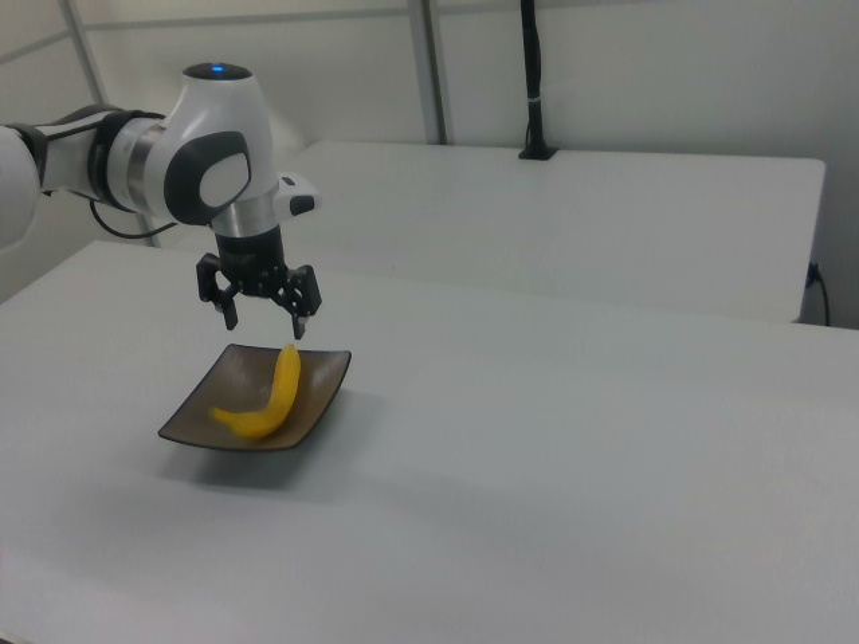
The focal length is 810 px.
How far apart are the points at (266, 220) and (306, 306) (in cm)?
12.8
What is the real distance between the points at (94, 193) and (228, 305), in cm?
25.1
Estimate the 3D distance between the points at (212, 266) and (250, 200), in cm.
14.7
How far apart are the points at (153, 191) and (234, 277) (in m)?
0.23
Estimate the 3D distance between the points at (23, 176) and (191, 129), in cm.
21.1
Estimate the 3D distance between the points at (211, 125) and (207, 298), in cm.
28.3
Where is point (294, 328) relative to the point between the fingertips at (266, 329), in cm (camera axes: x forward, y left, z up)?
-2.9, -4.1, 0.2
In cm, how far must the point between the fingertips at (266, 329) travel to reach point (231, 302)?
5.6
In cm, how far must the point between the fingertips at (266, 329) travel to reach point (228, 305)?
5.7
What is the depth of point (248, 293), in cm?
100.5
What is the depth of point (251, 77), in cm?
83.5
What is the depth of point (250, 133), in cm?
84.6
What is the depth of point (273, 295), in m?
0.99
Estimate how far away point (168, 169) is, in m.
0.77
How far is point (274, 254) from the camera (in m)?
0.95
